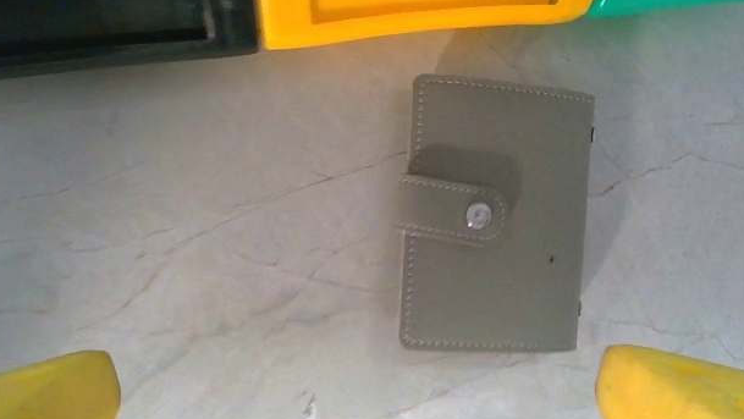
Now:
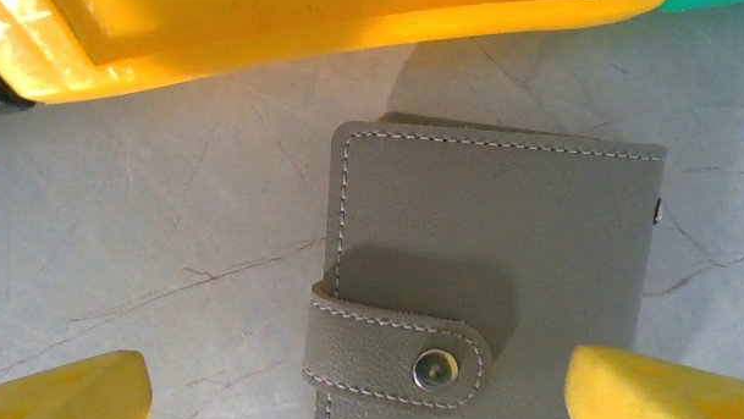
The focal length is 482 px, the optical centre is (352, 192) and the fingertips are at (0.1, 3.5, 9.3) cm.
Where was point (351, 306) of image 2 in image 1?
[428, 178]
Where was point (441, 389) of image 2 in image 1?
[482, 227]
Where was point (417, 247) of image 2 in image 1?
[463, 145]
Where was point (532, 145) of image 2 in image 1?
[523, 89]
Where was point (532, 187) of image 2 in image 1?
[525, 113]
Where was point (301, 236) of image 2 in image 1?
[383, 152]
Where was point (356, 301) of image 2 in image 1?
[430, 175]
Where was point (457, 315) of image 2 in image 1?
[489, 184]
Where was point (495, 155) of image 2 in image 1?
[504, 95]
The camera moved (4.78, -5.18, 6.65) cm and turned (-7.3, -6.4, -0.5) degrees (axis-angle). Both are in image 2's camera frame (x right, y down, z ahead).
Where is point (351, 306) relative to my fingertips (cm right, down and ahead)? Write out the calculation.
Match in image 1: (428, 178)
Lens distortion: small
With the camera's turn undone = (428, 178) rotated by (7.3, 6.4, 0.5) degrees = (486, 116)
Shift in y = 116 − 306 = -190 px
Pixels from centre = 116 − 192 = -76 px
Depth = (focal length × move down − pixels from centre × move ahead) ÷ shift = (482 × (-5.18) − (-76) × 6.65) ÷ (-190) = (-2496.76 − (-505.4)) ÷ (-190) = -1991.36 ÷ (-190) = 10.5 cm
Right of the camera = (x − centre x) × depth ÷ focal length = (351 − 352) × 10.5 ÷ 482 = 0.0 cm
Down from the camera = (y − centre y) × depth ÷ focal length = (306 − 192) × 10.5 ÷ 482 = 2.5 cm
From the fingertips = (right, down, depth) − fingertips = (0.0, 2.5, 10.5) − (0.1, 3.5, 9.3) = (-0.1, -1.0, 1.2) cm
Would the fingertips close on that exact spot? no
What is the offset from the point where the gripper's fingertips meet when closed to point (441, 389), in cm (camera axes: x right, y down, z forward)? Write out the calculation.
Match in image 1: (482, 227)
Lens distortion: small
With the camera's turn undone = (482, 227) rotated by (7.3, 6.4, 0.5) degrees = (542, 167)
Shift in y = 167 − 389 = -222 px
Pixels from centre = 167 − 192 = -25 px
Depth = (focal length × move down − pixels from centre × move ahead) ÷ shift = (482 × (-5.18) − (-25) × 6.65) ÷ (-222) = (-2496.76 − (-166.25)) ÷ (-222) = -2330.51 ÷ (-222) = 10.5 cm
Right of the camera = (x − centre x) × depth ÷ focal length = (441 − 352) × 10.5 ÷ 482 = 1.9 cm
Down from the camera = (y − centre y) × depth ÷ focal length = (389 − 192) × 10.5 ÷ 482 = 4.3 cm
From the fingertips = (right, down, depth) − fingertips = (1.9, 4.3, 10.5) − (0.1, 3.5, 9.3) = (1.8, 0.8, 1.2) cm
Would the fingertips close on that exact spot? maybe
